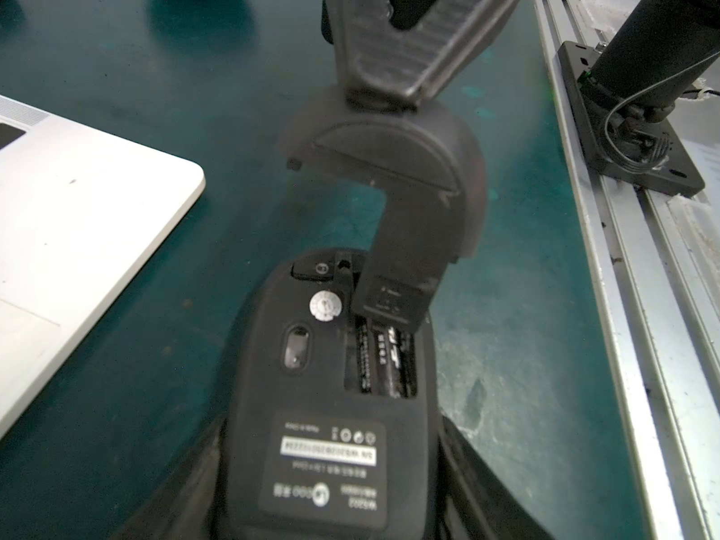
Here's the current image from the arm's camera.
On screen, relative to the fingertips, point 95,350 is higher.
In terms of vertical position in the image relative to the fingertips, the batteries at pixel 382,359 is further up.
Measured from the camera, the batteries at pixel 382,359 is 0.085 meters away.
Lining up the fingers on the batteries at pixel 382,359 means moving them 0.014 meters to the right and 0.026 meters up.
